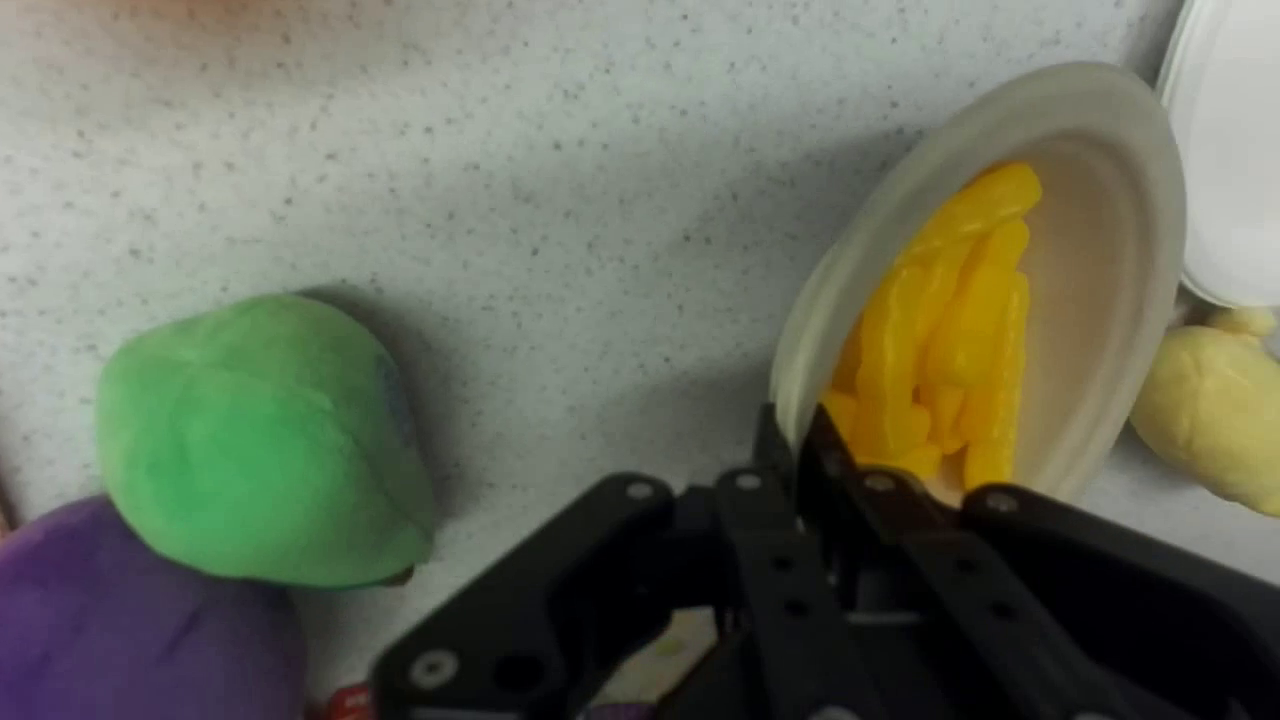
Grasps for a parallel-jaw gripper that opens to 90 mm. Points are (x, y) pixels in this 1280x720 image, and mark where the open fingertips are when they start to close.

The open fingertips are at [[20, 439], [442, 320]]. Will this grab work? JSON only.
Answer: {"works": true}

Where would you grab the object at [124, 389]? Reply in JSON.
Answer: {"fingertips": [[48, 417], [468, 430]]}

